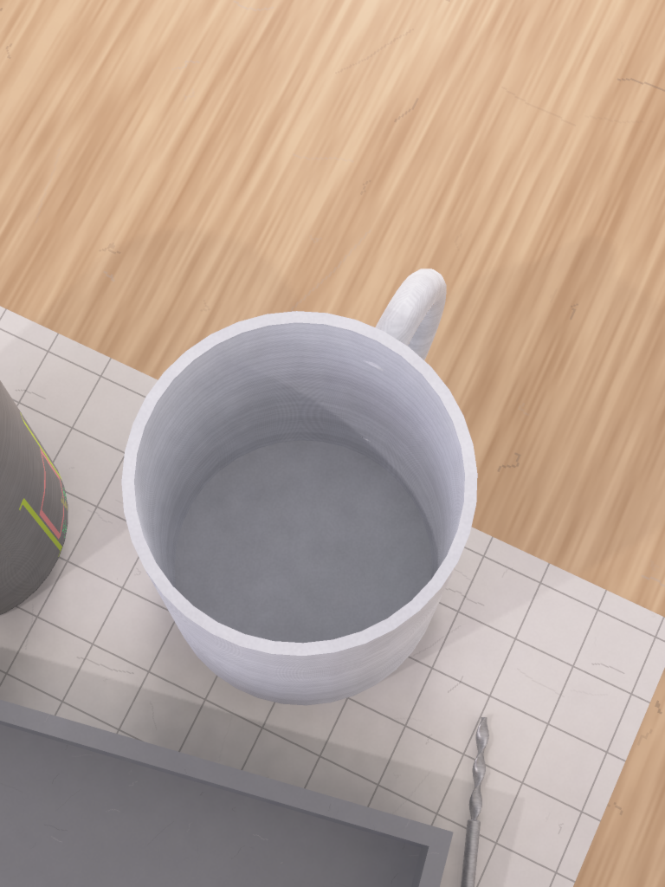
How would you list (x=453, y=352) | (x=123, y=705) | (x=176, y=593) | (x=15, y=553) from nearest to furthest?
1. (x=176, y=593)
2. (x=15, y=553)
3. (x=123, y=705)
4. (x=453, y=352)

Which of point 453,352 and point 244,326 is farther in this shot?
point 453,352

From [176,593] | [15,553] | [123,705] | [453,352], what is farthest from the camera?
[453,352]

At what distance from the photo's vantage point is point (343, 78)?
50.8cm

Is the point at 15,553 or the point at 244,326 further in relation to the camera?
the point at 15,553

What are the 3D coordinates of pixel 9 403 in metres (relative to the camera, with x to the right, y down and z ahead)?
(-0.083, -0.010, 0.378)

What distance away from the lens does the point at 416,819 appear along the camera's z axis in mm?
440

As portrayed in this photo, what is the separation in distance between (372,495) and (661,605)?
0.096 metres

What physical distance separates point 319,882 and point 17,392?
0.179 m

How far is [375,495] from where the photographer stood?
0.463 m

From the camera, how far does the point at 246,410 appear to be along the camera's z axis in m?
0.424

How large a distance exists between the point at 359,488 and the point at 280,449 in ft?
0.092

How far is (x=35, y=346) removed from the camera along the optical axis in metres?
0.479

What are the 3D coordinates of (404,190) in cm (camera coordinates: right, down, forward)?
(2.4, -8.5, 49.6)

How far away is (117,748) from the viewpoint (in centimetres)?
41.0

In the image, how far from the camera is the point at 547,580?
0.460m

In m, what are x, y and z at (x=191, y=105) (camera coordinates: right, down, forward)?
(-0.048, -0.115, 0.504)

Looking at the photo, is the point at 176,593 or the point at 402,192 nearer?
the point at 176,593

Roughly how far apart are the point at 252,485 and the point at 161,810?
4.01 inches

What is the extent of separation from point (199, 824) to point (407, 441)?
0.422 feet

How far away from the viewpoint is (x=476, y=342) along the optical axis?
0.482 m

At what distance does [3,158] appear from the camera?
49.8 cm

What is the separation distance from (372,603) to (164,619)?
0.211 feet
